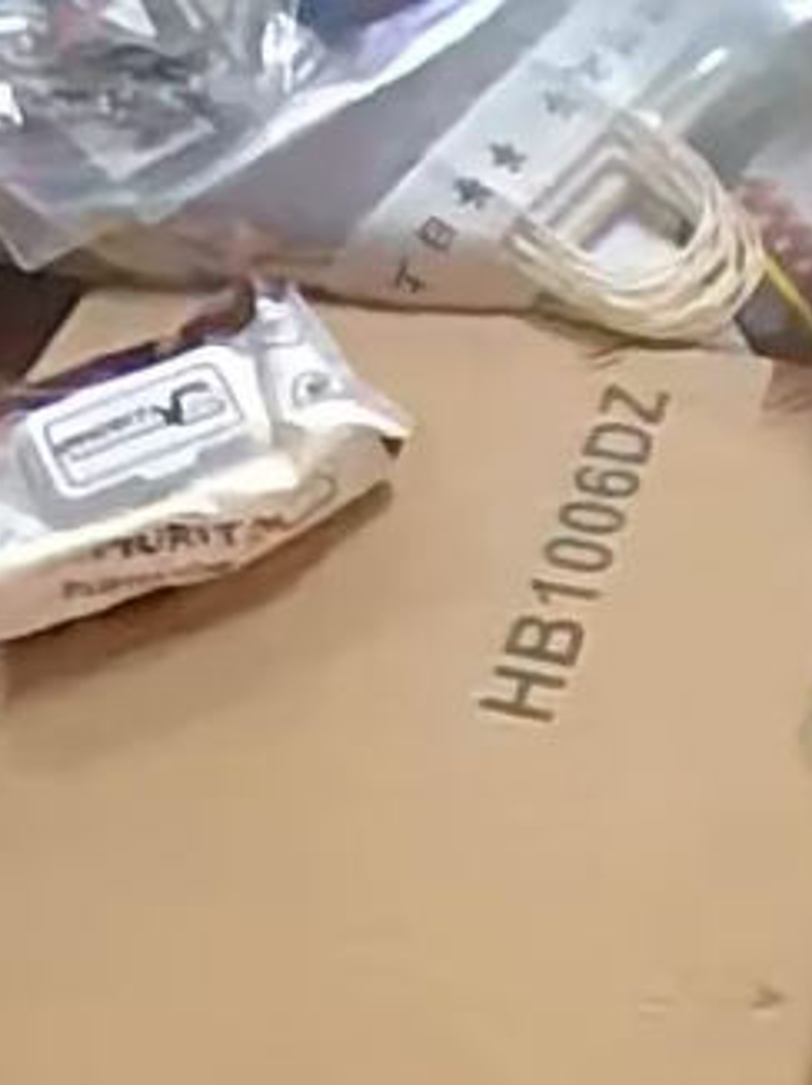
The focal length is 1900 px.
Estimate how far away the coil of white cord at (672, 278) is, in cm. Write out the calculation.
Endpoints: (589, 161), (732, 325)
Physical size ≈ 10.3 cm
Apparent size = √((732 − 589)² + (325 − 161)²) = 218 px
Distance = focal length × physical size ÷ apparent size = 1900 × 10.3 ÷ 218 = 89.8 cm
